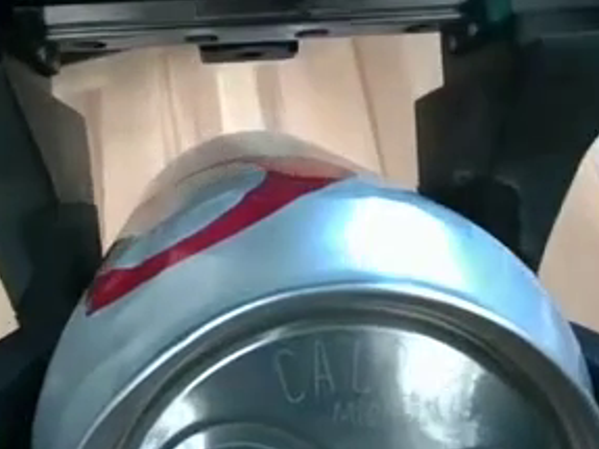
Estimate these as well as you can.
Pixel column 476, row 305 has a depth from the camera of 72 millimetres.
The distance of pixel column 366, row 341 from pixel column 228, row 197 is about 28 millimetres.
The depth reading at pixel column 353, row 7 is 116 millimetres.
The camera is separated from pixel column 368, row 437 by 71 millimetres.
